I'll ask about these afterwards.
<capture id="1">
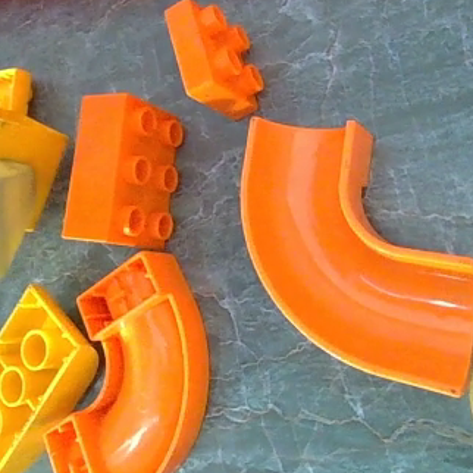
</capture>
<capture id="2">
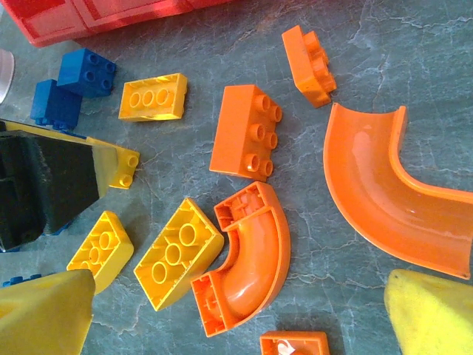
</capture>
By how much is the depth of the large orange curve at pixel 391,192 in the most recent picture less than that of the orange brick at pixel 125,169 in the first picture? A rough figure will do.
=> 55 millimeters.
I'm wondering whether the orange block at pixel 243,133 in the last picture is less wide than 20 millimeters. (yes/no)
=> No.
